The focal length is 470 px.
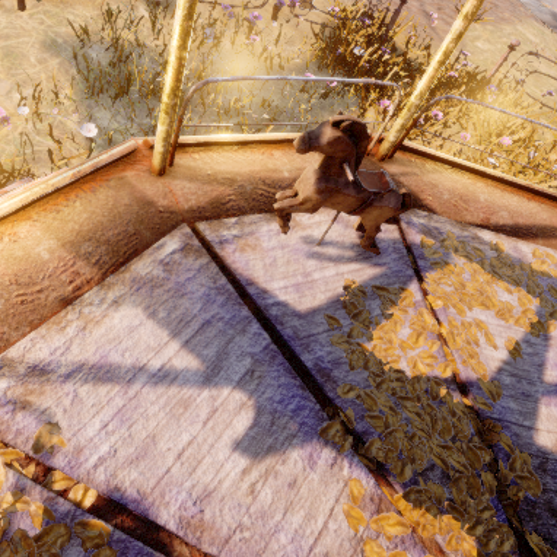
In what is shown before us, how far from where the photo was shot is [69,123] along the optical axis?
519 centimetres

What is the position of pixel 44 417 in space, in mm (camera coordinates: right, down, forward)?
(-1072, 633, 2057)

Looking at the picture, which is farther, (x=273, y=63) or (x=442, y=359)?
(x=273, y=63)

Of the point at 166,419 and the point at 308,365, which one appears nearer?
the point at 166,419

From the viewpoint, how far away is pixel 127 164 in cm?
300

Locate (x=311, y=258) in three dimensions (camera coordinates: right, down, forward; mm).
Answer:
(208, -136, 3176)

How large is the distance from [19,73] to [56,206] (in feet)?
12.3

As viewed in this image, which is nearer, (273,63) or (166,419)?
(166,419)

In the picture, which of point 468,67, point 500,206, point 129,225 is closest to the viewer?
point 129,225

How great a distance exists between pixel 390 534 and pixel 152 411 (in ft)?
4.20

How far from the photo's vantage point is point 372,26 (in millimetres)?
8192

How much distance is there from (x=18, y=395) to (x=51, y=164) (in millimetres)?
3324

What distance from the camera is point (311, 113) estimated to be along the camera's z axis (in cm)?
683

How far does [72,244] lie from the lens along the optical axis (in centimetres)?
251

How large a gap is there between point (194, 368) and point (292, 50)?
651cm

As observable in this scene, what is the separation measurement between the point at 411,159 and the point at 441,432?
7.78 ft

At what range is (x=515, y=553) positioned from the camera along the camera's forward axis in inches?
97.8

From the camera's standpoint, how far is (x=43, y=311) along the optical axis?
234cm

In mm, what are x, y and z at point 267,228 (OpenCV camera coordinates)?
(-88, -347, 3195)

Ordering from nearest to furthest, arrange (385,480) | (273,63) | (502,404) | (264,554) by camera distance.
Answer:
(264,554) → (385,480) → (502,404) → (273,63)

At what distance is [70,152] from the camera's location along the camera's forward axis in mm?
5029

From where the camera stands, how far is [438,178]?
4092 mm

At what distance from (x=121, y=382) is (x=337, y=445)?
115 cm
